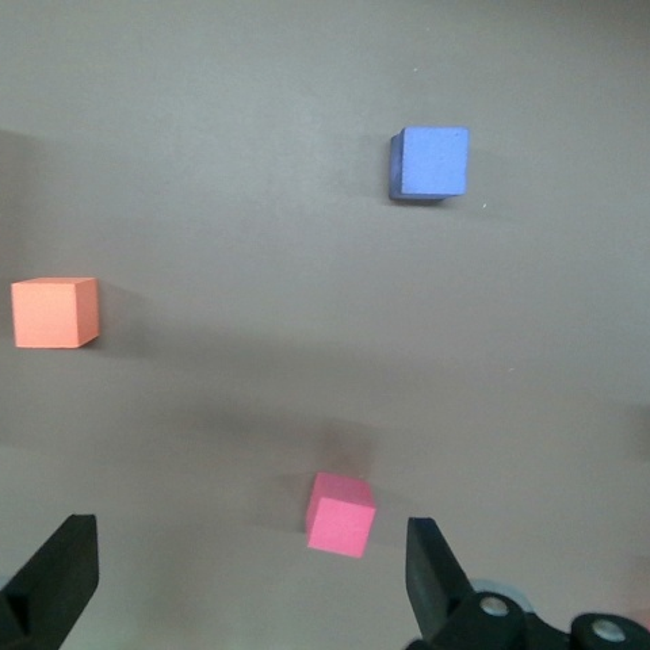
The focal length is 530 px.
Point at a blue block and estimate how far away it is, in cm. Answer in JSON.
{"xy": [428, 155], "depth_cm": 47.5}
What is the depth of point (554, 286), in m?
0.558
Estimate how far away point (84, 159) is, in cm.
53.0
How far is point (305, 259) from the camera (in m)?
0.550
